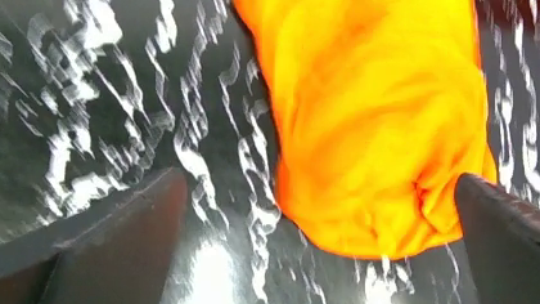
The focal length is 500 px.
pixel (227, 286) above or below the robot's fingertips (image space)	Below.
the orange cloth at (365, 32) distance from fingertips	33 cm.
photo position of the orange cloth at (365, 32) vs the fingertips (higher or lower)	Higher.
